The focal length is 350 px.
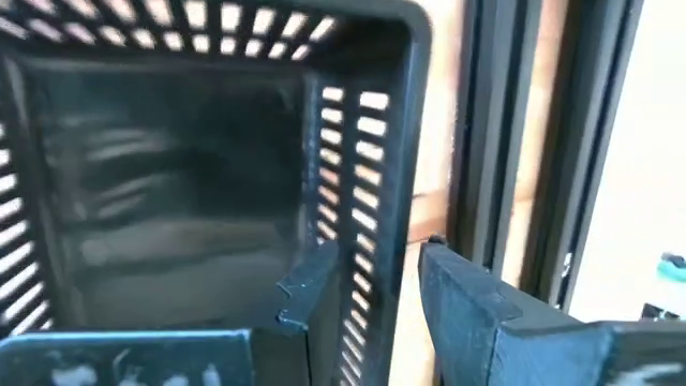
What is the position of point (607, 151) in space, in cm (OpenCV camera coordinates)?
(13.7, -2.2, 18.4)

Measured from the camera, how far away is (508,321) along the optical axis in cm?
6.0

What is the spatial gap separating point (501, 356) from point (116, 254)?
0.130 metres

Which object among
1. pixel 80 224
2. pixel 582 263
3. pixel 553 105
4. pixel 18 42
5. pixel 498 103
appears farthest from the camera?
pixel 582 263

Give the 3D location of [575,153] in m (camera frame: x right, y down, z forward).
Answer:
(0.114, -0.020, 0.175)

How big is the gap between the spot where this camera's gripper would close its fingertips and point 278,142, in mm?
59

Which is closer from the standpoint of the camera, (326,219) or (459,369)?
(459,369)

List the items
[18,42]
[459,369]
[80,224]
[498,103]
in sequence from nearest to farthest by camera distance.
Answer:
[459,369], [18,42], [80,224], [498,103]

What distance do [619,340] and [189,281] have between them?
0.455 ft

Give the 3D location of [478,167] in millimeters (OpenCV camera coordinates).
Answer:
(58, -12, 157)

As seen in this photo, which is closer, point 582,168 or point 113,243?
point 113,243

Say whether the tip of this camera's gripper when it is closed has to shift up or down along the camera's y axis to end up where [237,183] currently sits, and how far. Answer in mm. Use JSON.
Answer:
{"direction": "up", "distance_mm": 22}

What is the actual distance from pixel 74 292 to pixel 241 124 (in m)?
0.086

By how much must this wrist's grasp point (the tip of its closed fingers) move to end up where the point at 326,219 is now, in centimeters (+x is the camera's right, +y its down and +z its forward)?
(-2.0, -0.8, 2.8)

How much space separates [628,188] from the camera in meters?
0.212

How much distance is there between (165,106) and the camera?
118 mm

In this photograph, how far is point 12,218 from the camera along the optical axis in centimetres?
10.8

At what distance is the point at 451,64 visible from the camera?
5.71 inches

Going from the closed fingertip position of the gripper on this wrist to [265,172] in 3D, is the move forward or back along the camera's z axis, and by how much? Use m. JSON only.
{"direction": "forward", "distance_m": 0.026}

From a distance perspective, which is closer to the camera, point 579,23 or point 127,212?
point 127,212

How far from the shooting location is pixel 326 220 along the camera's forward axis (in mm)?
137

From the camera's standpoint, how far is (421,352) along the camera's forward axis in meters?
0.191

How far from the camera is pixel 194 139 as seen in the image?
4.86 inches

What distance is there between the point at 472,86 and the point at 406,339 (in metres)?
0.130

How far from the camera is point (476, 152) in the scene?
0.509ft

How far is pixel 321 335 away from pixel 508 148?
0.131 meters

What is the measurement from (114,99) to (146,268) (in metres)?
0.062
